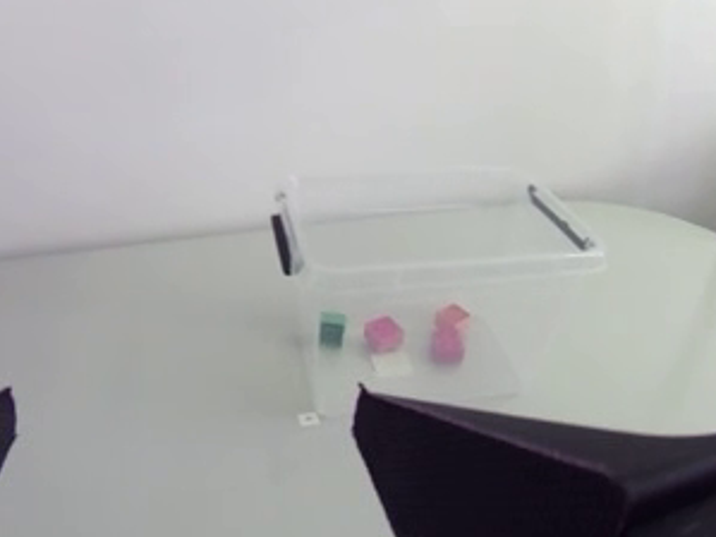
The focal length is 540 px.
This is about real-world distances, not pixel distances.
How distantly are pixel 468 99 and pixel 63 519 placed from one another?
0.78 meters

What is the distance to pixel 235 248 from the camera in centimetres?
75.2

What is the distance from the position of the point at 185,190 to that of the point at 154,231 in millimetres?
79

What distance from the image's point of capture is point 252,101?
708 mm

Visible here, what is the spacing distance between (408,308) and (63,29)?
0.53 metres

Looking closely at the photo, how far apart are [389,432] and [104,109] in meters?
0.68

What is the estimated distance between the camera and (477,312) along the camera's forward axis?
45.5cm

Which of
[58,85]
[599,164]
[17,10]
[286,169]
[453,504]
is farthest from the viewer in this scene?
[599,164]

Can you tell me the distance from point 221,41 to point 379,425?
0.66m

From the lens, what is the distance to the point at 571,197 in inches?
39.97

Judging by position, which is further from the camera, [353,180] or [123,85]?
[123,85]

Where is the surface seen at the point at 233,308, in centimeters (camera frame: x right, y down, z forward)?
(-14.8, 4.7, 63.4)

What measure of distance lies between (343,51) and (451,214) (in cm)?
29.3

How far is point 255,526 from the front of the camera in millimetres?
394

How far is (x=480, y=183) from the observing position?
58.6 cm

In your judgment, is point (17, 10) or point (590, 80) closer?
point (17, 10)

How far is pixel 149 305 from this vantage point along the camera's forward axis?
62.1 centimetres

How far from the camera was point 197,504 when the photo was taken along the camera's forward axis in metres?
0.40

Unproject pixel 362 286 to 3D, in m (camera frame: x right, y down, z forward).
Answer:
(0.004, 0.013, 0.398)

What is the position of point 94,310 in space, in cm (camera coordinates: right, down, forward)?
(-31.7, 5.3, 60.2)

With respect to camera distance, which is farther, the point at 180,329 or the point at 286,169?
the point at 286,169

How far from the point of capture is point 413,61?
761 mm

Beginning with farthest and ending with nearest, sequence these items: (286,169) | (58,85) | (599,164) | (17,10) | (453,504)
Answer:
(599,164) → (286,169) → (58,85) → (17,10) → (453,504)
